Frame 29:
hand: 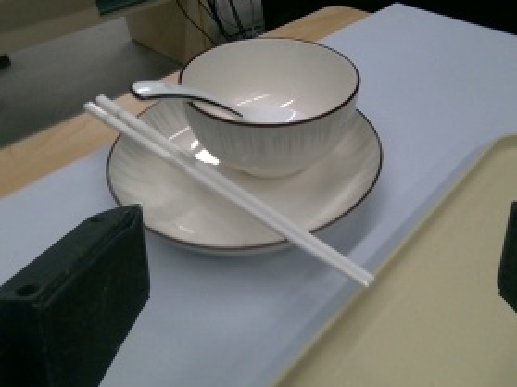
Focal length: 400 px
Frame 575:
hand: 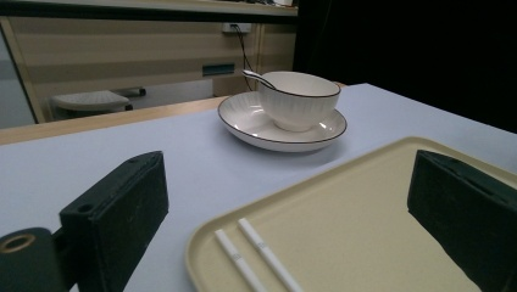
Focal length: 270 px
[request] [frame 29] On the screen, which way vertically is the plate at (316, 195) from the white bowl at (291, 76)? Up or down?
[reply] down
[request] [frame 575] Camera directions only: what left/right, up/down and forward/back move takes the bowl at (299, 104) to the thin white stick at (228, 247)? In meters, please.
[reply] 0.072 left, 0.128 down, 0.125 back
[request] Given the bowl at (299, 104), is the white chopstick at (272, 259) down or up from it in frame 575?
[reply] down
